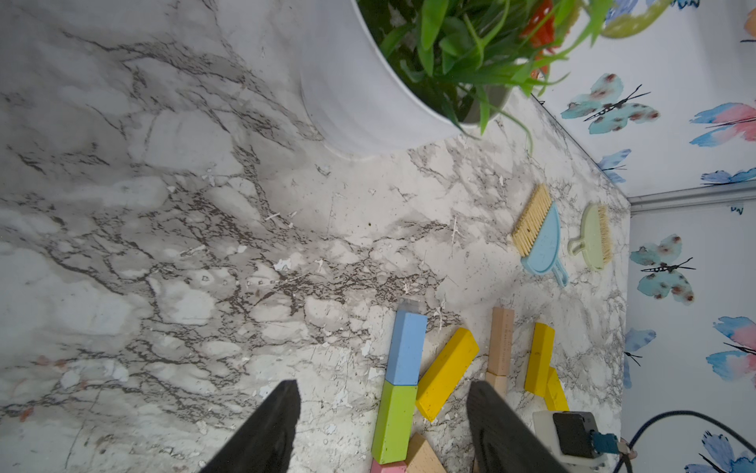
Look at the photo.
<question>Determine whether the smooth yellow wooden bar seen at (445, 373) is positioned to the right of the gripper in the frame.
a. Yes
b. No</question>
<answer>a. Yes</answer>
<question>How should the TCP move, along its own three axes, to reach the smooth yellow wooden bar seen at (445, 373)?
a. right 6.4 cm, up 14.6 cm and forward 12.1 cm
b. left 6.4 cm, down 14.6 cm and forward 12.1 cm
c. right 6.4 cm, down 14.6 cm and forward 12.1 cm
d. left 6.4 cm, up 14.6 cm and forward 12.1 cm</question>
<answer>c. right 6.4 cm, down 14.6 cm and forward 12.1 cm</answer>
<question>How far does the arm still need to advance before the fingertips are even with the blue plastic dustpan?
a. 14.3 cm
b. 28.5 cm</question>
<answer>b. 28.5 cm</answer>
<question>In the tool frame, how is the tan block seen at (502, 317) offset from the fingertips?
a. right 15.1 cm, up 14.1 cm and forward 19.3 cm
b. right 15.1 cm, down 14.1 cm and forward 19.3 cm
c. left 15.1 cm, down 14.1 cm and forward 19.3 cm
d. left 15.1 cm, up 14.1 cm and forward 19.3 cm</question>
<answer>b. right 15.1 cm, down 14.1 cm and forward 19.3 cm</answer>
